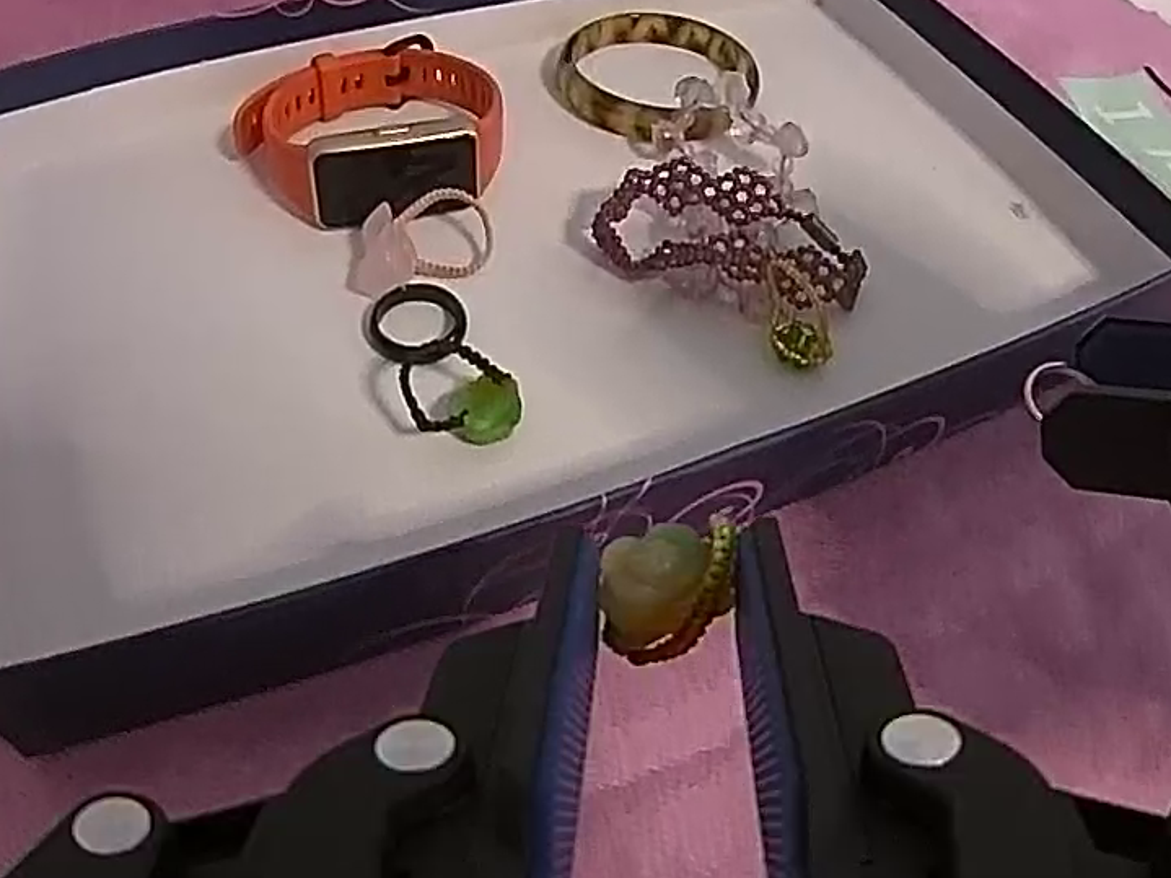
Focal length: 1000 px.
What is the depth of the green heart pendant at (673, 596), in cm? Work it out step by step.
Actual size ≈ 1.7 cm
Endpoints: (660, 524), (684, 654)
Size in the image = √((684 - 660)² + (654 - 524)²) = 132 px
Depth = focal length · actual size / size in the image = 1000 · 1.7 / 132 = 12.9 cm
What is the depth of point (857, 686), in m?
0.088
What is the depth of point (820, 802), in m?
0.074
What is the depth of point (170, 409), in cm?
19.8
